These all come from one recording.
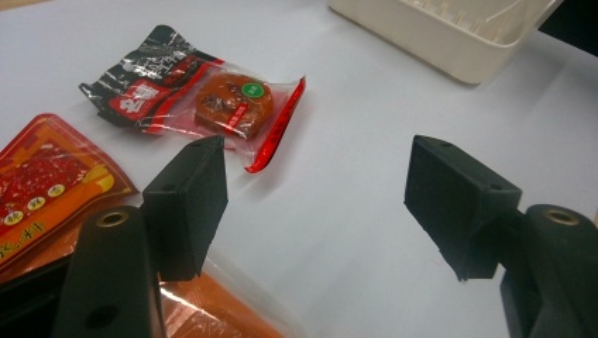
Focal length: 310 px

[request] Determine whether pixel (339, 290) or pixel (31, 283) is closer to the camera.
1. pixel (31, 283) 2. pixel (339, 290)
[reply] 1.
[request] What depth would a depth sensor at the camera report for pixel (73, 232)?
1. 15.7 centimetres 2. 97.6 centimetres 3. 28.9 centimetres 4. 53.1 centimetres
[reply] 1.
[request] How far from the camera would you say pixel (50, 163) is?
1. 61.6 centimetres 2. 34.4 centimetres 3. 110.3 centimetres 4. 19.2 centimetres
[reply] 4.
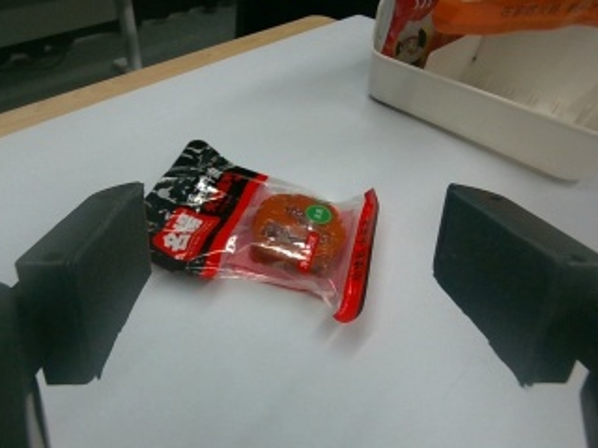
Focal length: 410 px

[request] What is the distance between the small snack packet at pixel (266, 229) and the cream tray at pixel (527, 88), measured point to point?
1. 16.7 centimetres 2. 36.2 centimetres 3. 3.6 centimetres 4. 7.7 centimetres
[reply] 2.
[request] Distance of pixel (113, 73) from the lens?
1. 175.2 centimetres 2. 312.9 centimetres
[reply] 1.
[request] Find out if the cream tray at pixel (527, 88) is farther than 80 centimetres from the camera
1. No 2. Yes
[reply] 1.
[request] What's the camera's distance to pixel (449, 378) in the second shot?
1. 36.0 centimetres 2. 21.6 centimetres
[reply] 2.
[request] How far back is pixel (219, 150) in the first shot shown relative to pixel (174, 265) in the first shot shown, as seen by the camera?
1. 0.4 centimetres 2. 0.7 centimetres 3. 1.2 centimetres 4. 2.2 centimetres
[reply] 4.
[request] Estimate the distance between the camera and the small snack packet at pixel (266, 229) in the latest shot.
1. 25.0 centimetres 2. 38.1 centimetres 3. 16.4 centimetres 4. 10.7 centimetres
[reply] 1.
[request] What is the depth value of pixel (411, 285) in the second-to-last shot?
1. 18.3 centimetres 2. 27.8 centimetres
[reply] 1.
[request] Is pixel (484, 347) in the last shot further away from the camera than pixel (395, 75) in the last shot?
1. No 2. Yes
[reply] 1.
